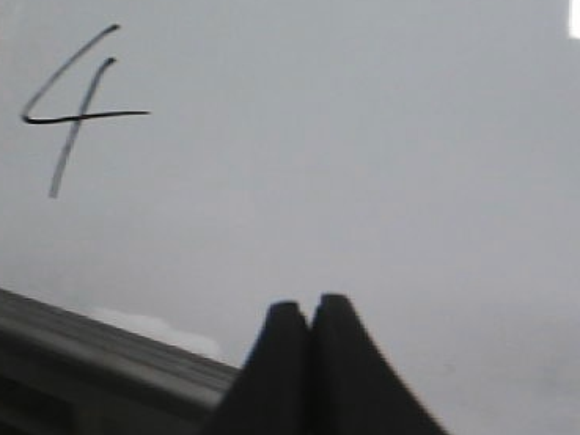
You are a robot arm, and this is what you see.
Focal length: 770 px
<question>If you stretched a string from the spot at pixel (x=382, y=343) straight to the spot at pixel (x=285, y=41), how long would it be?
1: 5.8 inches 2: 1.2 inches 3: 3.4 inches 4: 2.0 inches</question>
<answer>1</answer>
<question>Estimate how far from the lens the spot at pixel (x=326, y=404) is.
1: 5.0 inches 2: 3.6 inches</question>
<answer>2</answer>
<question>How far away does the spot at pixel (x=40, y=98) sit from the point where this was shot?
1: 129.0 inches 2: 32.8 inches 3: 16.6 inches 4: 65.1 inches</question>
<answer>3</answer>
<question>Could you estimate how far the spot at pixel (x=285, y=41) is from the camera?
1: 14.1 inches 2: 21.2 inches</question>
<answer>1</answer>
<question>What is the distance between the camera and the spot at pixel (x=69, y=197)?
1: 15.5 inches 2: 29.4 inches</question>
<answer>1</answer>
